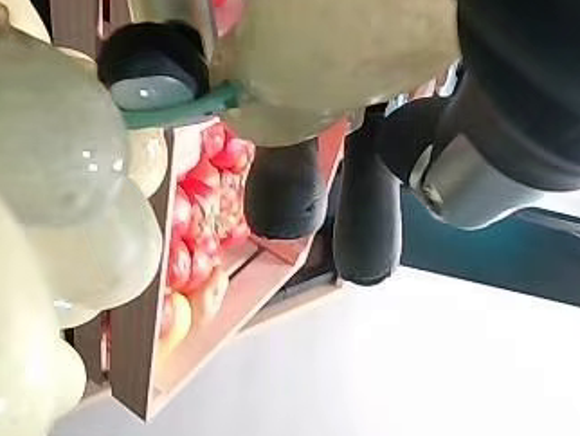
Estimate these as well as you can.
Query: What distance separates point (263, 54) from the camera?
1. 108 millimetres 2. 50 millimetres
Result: 1
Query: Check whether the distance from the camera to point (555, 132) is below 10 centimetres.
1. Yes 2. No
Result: 1
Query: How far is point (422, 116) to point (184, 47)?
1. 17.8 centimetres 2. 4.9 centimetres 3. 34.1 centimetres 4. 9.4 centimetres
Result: 2
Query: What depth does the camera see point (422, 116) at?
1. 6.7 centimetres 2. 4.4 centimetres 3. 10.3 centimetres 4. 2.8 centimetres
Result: 3
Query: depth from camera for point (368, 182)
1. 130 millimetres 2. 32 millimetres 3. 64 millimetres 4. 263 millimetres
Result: 1
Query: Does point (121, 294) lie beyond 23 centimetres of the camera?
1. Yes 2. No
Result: 2
